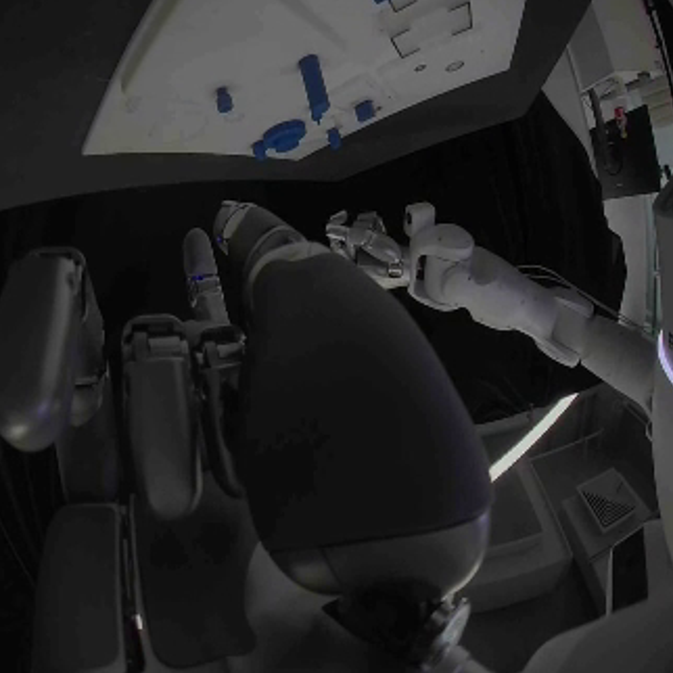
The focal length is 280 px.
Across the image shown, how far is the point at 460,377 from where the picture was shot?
3.939 ft

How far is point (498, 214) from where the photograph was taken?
3.684 feet

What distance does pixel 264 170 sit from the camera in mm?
479

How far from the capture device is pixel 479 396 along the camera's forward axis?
4.111 feet

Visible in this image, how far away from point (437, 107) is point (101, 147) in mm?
501

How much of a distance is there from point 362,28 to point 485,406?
1393 millimetres

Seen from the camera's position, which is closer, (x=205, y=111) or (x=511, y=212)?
(x=205, y=111)

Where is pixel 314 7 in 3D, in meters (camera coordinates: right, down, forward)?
(-0.004, -0.174, 0.134)

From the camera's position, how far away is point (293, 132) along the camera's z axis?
32.0 centimetres

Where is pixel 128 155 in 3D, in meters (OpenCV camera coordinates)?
(-0.227, -0.160, 0.224)

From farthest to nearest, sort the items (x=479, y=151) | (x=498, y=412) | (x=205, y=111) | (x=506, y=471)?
(x=506, y=471) > (x=498, y=412) > (x=479, y=151) > (x=205, y=111)

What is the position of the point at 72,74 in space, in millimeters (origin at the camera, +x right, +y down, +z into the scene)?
(-169, -139, 93)

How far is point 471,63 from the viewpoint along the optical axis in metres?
0.256

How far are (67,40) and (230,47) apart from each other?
108 mm

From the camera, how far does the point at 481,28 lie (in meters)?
0.190

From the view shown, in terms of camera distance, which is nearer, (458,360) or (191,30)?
(191,30)

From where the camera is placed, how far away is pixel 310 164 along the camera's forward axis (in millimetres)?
547

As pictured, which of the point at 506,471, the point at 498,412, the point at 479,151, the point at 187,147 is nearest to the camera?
the point at 187,147

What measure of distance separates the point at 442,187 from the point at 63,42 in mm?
1203

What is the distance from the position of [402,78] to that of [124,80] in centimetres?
28.3

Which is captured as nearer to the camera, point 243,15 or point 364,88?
point 243,15

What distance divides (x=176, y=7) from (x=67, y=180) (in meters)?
0.254

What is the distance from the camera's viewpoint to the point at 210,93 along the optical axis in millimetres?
170
